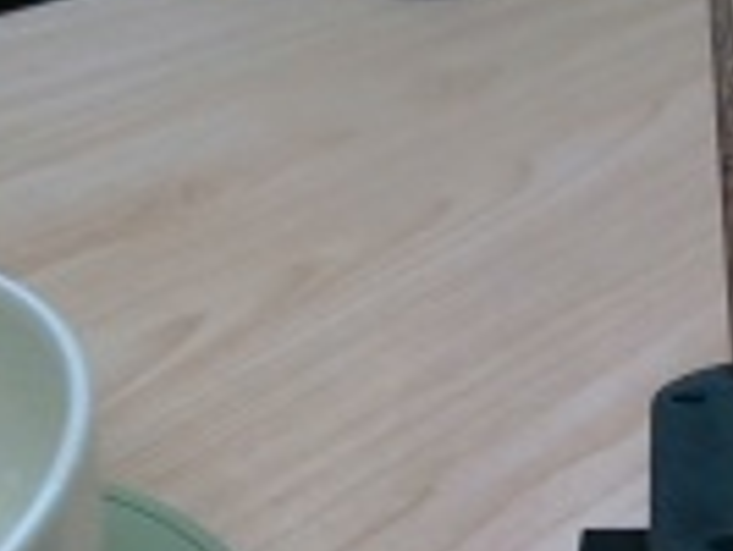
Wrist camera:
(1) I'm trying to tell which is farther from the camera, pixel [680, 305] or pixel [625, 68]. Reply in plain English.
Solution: Pixel [625, 68] is deeper.
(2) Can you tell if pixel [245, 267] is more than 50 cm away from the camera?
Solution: No
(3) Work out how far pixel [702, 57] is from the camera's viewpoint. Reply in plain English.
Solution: Close to 44.3 cm.
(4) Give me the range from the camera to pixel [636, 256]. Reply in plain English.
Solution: 33.1 cm.
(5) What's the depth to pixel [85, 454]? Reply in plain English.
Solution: The camera is 17.8 cm from pixel [85, 454].
